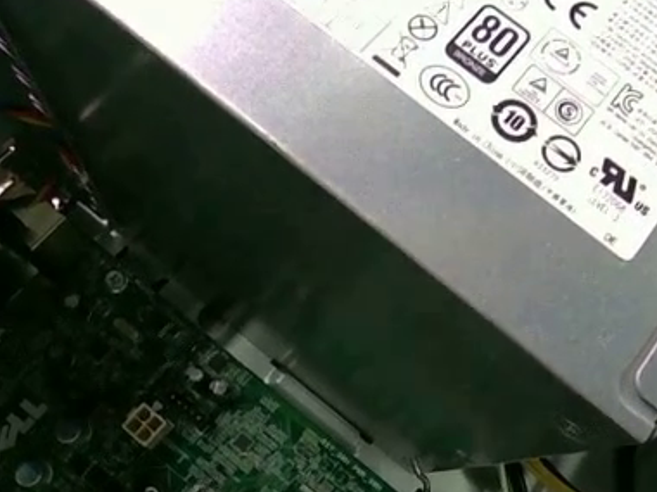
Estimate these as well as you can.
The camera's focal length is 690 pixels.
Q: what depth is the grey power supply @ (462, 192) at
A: 9.6 centimetres
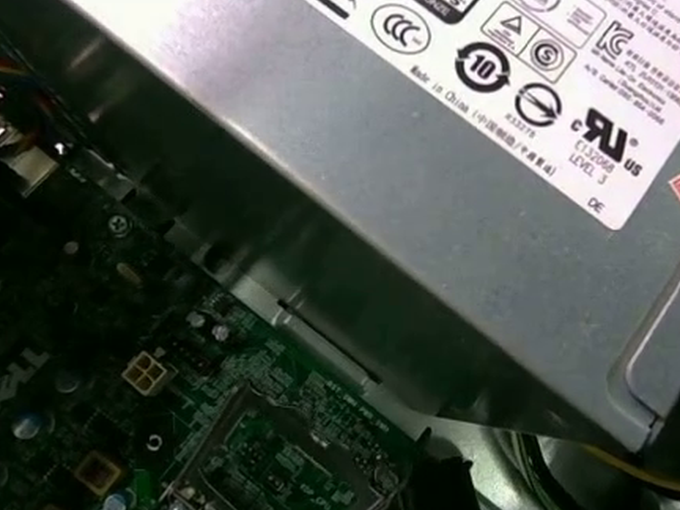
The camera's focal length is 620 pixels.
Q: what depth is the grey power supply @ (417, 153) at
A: 7.3 centimetres
